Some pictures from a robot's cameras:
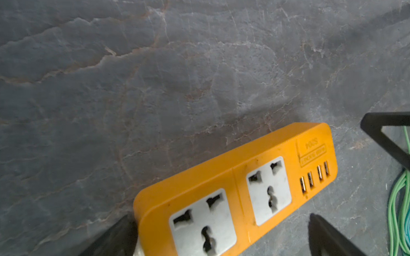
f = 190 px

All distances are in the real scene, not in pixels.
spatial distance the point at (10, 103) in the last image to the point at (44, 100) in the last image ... 1.2 cm
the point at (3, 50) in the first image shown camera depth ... 9.6 cm
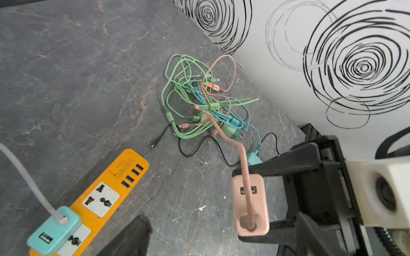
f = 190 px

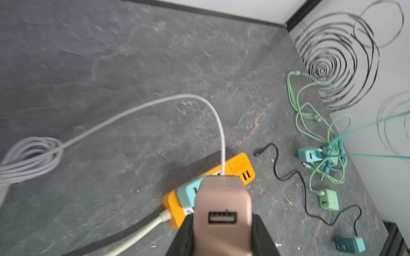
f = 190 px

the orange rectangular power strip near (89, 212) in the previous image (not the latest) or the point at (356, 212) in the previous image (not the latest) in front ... the point at (356, 212) in the previous image (not the latest)
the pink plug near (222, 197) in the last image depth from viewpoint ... 7.8 cm
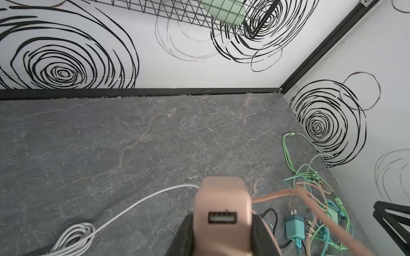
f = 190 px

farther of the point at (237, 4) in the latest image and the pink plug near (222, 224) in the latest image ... the point at (237, 4) in the latest image
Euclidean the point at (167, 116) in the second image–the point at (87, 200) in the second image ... 19.9 cm
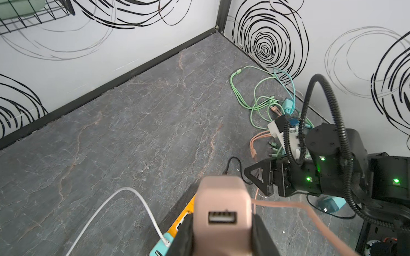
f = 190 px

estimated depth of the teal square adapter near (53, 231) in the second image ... 22.1 cm
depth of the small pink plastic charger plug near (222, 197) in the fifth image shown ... 7.9 cm
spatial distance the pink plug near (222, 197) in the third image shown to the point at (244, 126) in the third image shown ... 33.8 cm
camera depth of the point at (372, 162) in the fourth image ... 56.1 cm
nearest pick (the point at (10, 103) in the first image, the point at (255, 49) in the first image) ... the point at (10, 103) in the first image
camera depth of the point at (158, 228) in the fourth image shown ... 36.9 cm
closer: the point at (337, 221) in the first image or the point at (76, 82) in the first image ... the point at (76, 82) in the first image
